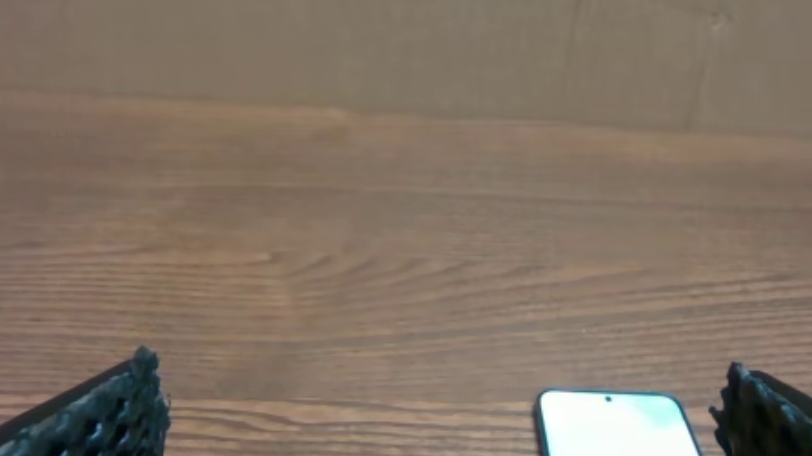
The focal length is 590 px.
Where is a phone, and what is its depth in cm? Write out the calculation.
Pixel: (618, 446)
Edge pixels: (542, 450), (698, 450)
Apparent size = 698 - 542 = 156 px
Real size ≈ 7.7 cm
Depth = focal length · real size / apparent size = 590 · 7.7 / 156 = 29.1 cm
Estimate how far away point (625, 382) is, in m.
0.324
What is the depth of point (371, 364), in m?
0.321
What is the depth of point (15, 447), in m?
0.065
